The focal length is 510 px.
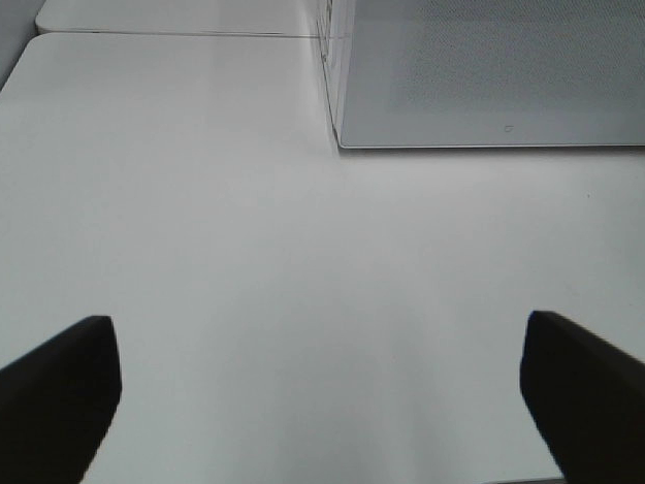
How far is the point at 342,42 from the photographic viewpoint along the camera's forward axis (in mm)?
449

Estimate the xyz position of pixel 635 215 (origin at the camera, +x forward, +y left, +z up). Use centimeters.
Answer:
(50.4, -30.6, 2.7)

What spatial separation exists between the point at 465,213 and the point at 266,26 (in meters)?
0.40

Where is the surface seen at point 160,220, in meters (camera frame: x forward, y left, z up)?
(0.463, 0.147, 0.020)

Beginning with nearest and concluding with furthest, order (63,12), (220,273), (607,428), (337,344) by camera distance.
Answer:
(607,428) → (337,344) → (220,273) → (63,12)

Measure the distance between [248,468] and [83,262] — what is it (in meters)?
0.22

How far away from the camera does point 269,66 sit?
63.5cm

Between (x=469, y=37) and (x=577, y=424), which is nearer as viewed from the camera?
(x=577, y=424)

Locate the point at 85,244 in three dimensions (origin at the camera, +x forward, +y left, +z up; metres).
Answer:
(0.440, 0.204, -0.002)

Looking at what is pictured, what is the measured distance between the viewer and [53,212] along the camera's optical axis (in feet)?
1.51

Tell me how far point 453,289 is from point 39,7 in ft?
2.13

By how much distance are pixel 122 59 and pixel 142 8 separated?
5.14 inches

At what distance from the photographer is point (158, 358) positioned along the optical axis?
37.8 cm

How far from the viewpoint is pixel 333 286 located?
1.406 feet

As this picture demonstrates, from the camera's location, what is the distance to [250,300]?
41.4cm

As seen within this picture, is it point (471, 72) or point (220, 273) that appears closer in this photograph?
point (220, 273)

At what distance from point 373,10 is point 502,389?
12.25 inches

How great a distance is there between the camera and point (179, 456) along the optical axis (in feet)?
1.10

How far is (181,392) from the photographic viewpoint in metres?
0.36

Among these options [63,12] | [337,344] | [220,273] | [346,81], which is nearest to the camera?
[337,344]

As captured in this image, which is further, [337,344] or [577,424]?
[337,344]

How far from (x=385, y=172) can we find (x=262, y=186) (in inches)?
5.00

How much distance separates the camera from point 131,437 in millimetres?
342
